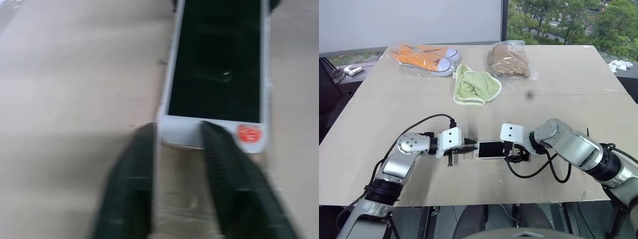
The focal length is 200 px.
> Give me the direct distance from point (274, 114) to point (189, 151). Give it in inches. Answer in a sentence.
The actual distance between point (274, 114) and point (189, 151) is close to 2.0 in.
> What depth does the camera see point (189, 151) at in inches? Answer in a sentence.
The camera depth at point (189, 151) is 4.1 in.
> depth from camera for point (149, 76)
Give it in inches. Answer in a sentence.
Looking through the camera, point (149, 76) is about 5.0 in away.
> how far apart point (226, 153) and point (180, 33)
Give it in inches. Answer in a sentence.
A straight line from point (226, 153) to point (180, 33) would be 3.5 in long.
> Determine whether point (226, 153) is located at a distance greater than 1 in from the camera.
Yes.
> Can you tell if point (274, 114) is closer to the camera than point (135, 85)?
Yes.
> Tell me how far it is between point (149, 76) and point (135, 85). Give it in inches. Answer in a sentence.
From point (149, 76) to point (135, 85) it is 0.4 in.
